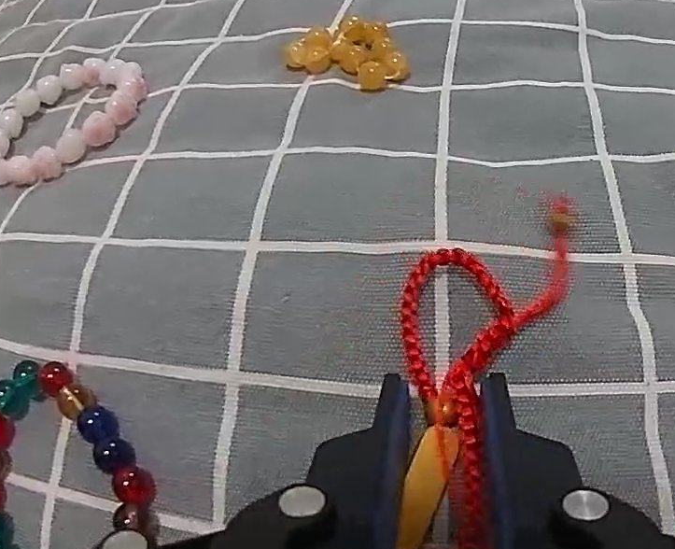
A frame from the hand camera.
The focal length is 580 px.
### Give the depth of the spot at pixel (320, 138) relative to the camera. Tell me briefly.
17.8 cm from the camera.

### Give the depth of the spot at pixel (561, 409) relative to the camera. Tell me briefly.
12.0 cm from the camera.

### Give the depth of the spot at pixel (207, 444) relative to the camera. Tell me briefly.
13.0 cm from the camera.

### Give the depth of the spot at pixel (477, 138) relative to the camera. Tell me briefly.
17.0 cm from the camera.

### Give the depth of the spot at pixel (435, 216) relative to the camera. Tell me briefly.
15.3 cm from the camera.

